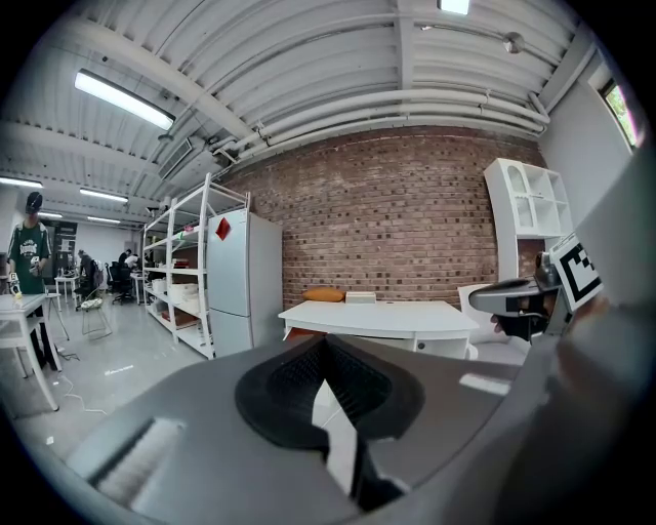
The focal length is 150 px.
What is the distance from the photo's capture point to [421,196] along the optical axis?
1.256m

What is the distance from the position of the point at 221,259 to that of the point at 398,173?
1813 millimetres

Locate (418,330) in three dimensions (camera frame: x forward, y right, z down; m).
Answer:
(0.709, 0.504, 0.377)

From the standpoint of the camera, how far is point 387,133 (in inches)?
53.45

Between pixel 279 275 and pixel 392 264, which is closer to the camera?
pixel 392 264

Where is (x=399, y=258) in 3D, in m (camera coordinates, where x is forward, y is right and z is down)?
(1.321, 0.680, -0.010)

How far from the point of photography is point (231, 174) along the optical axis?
213.2cm

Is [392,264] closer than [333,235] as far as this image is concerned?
Yes

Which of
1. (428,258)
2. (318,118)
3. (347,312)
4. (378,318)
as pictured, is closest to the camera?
(378,318)

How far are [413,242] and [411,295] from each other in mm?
483

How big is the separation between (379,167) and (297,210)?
981 mm

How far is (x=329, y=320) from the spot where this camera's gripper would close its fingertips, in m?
0.893

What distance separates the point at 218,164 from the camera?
1871 mm

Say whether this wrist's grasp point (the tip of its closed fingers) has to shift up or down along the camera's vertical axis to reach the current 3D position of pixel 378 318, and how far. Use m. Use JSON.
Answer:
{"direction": "down", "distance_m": 0.326}

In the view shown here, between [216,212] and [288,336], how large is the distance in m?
2.023

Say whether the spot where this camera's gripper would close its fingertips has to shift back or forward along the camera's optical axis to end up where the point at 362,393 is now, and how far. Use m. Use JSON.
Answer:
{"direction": "back", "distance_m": 0.043}

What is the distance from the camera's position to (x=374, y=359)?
7.0 cm

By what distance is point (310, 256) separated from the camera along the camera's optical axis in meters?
1.601

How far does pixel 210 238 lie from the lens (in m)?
1.240

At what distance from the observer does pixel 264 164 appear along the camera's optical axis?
1887mm

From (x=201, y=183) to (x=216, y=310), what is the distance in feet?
8.307

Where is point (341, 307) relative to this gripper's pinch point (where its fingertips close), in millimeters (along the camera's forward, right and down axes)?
(1102, 135, 326)

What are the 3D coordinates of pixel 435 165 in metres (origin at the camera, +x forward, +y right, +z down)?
(1.206, 1.103, -0.940)

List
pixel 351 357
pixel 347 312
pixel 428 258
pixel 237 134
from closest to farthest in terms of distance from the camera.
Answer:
pixel 351 357 < pixel 347 312 < pixel 428 258 < pixel 237 134

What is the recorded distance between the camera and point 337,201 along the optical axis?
4.985 feet

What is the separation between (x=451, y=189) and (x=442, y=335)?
1.329 meters
